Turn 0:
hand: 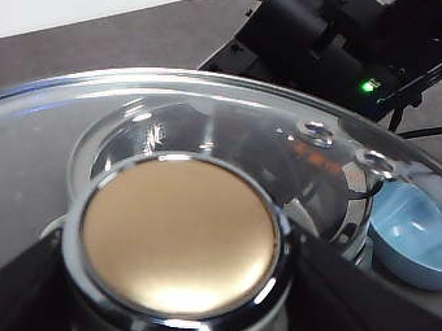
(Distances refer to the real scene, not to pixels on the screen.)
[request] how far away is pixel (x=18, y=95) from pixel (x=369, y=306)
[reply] 13.1 cm
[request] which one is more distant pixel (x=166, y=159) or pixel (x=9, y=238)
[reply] Pixel (x=9, y=238)
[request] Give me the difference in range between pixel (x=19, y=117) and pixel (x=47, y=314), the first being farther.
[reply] 7.7 cm
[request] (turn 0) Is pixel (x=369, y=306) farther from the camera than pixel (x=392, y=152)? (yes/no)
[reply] No
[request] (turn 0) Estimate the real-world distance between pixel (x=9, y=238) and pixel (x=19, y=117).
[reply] 3.8 cm
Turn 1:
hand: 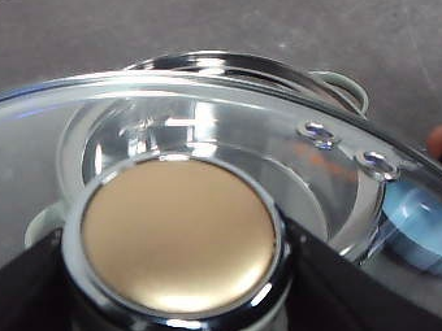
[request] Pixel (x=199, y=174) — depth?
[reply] 11.4 cm
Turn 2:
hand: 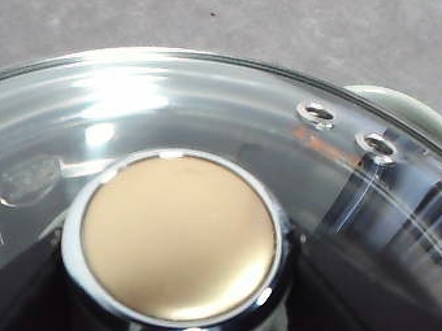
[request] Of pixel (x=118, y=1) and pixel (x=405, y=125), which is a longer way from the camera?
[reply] Pixel (x=118, y=1)
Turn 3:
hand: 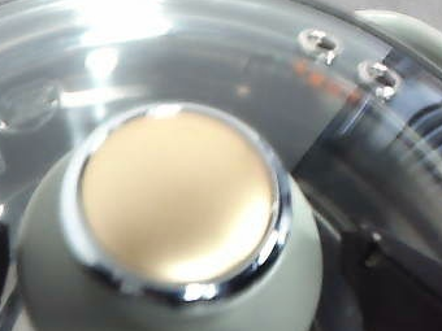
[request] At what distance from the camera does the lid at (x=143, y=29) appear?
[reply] 21.9 cm
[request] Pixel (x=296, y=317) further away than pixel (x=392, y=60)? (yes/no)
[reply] No
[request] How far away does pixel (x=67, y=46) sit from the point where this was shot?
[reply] 21.4 cm
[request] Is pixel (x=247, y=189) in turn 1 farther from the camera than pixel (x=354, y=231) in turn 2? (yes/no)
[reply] No
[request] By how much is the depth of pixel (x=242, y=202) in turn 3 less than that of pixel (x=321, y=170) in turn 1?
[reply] 7.2 cm
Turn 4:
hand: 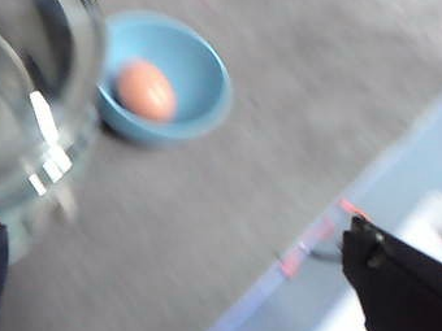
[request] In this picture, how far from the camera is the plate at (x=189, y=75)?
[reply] 51.0 cm
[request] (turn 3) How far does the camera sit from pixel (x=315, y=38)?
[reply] 22.3 cm
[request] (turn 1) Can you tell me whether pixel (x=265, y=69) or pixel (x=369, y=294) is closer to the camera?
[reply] Pixel (x=369, y=294)
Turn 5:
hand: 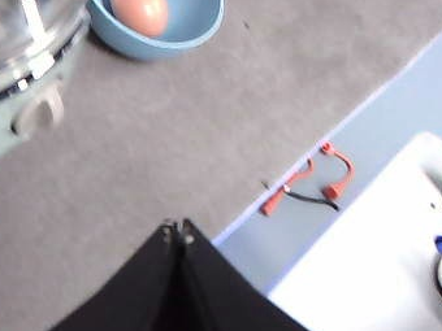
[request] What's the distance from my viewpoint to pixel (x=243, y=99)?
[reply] 50.9 cm
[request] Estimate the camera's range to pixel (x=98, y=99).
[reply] 44.0 cm
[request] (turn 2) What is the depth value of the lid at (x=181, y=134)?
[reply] 18.7 cm
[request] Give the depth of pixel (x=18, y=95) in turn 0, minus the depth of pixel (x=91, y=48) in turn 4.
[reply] -16.6 cm
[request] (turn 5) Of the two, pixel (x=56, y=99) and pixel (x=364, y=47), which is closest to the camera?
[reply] Pixel (x=56, y=99)
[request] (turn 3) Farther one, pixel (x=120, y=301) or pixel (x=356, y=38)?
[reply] Pixel (x=356, y=38)
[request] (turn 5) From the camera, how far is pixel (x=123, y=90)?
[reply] 45.5 cm
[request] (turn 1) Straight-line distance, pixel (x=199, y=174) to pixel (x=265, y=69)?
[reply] 39.3 cm
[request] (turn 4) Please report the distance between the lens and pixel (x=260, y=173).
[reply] 52.3 cm
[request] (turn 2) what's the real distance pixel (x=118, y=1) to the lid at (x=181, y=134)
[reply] 29.7 cm
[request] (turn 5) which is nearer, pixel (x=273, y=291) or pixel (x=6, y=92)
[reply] Pixel (x=6, y=92)
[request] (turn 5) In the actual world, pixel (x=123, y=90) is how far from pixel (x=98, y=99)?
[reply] 2.4 cm
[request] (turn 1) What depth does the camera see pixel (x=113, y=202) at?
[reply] 10.8 cm
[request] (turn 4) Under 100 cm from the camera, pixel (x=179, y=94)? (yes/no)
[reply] Yes
